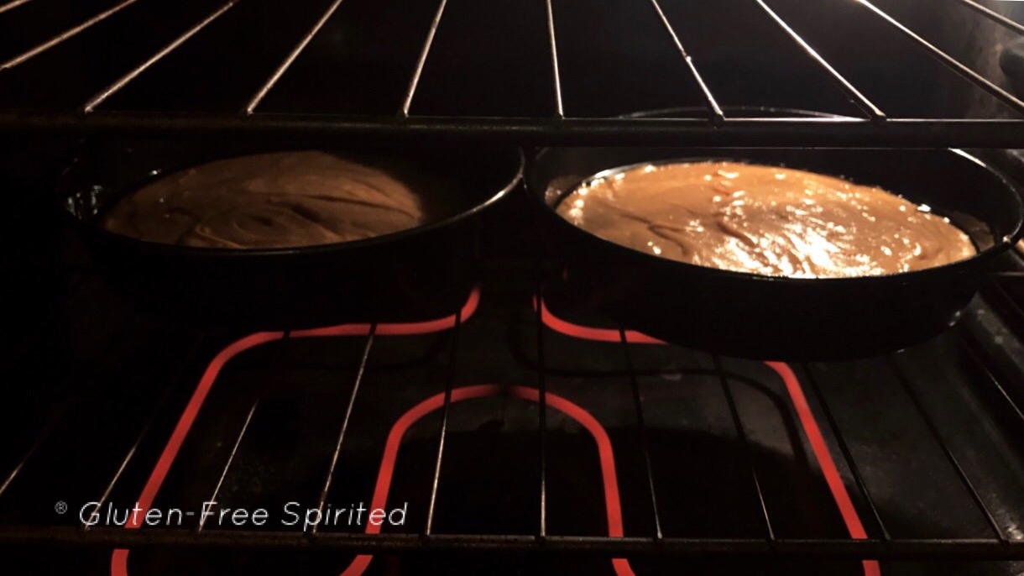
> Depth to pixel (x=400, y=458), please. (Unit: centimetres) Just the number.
69.7
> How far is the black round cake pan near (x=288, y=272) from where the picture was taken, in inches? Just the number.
21.8
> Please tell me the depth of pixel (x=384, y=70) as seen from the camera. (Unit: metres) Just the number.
0.778
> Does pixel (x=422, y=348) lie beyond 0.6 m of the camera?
Yes.
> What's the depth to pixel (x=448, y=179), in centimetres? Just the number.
70.4
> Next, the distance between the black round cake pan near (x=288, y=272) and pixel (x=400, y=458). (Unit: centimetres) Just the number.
18.9
